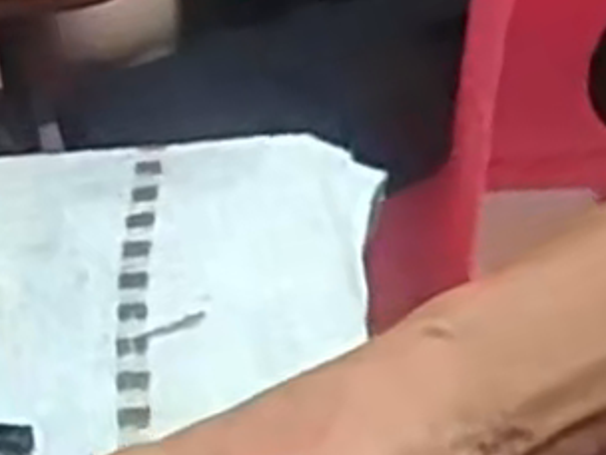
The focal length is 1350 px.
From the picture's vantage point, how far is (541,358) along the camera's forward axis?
13.23 inches

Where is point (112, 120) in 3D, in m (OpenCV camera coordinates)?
(-0.124, -0.070, 0.877)

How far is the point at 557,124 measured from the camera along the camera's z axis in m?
0.850

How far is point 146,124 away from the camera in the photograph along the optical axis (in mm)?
880

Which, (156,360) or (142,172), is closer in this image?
(156,360)

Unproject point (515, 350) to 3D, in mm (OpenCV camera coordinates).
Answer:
(50, 29, 335)

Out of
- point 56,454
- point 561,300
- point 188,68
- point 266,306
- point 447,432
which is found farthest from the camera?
point 188,68

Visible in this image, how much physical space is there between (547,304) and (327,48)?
0.538 meters

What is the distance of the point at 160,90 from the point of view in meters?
0.860

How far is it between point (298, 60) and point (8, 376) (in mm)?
449

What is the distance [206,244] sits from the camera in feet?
1.699

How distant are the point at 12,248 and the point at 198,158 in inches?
3.51

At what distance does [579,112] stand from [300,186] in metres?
0.345

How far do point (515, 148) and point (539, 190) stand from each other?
0.156 ft

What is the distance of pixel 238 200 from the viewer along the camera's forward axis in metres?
0.538

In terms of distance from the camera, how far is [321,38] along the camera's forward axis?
2.836 feet

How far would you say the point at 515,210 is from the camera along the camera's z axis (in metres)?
0.895

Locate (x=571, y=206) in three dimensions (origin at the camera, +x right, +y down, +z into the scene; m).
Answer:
(0.171, -0.013, 0.912)

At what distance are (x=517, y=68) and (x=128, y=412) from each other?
0.419 meters

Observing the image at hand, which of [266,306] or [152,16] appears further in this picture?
[152,16]

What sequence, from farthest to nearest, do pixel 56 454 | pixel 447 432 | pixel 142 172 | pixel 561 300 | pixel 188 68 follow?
1. pixel 188 68
2. pixel 142 172
3. pixel 56 454
4. pixel 561 300
5. pixel 447 432

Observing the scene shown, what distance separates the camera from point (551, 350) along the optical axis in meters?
0.339
